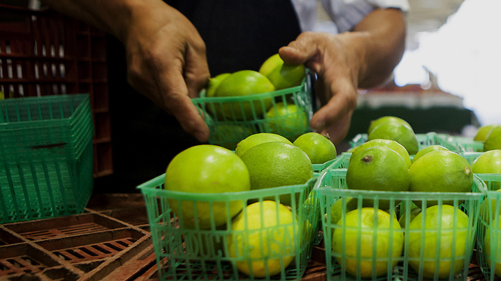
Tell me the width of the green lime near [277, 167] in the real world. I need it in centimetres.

Just about 5.0cm.

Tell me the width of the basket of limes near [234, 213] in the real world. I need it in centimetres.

Just about 10.6cm.

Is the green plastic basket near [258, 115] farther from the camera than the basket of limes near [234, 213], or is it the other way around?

The green plastic basket is more distant.

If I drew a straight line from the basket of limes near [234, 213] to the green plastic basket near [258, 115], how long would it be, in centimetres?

Roughly 24.7cm in a straight line.

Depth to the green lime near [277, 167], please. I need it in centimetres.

Roughly 37.1cm.

